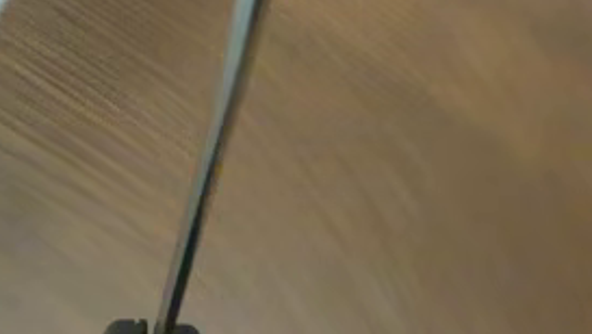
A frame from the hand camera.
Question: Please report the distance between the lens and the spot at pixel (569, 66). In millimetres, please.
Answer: 283 mm

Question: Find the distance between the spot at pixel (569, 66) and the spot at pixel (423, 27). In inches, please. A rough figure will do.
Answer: 2 in

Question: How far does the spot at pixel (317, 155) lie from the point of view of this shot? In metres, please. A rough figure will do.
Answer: 0.26 m

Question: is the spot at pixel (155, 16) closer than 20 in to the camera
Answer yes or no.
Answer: Yes

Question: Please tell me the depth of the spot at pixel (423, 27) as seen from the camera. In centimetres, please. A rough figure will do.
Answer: 27 cm

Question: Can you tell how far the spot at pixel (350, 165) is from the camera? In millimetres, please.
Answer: 265 mm

